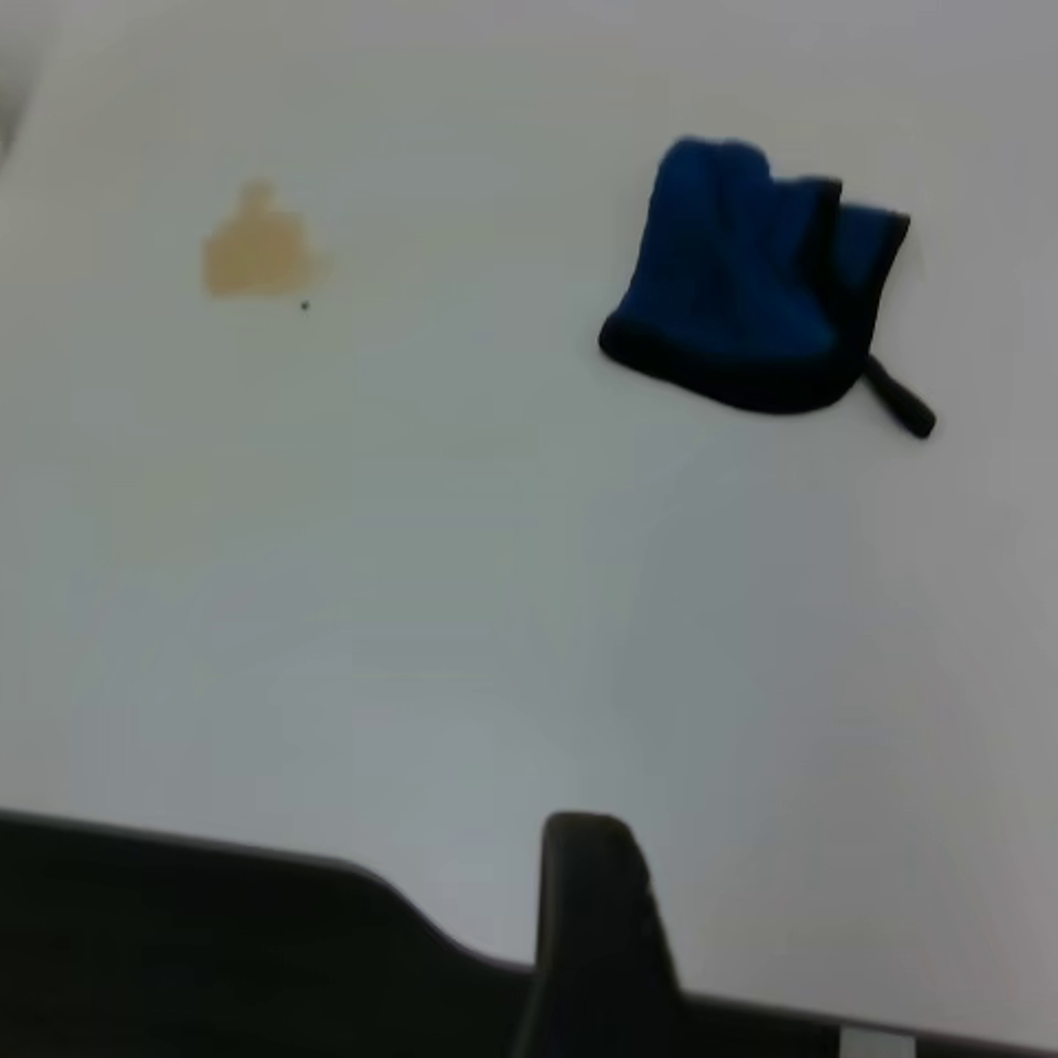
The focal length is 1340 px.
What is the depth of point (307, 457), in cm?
55.3
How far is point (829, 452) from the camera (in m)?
0.522
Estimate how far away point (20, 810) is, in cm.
49.9
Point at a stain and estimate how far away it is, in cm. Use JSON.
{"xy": [256, 252], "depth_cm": 60.8}
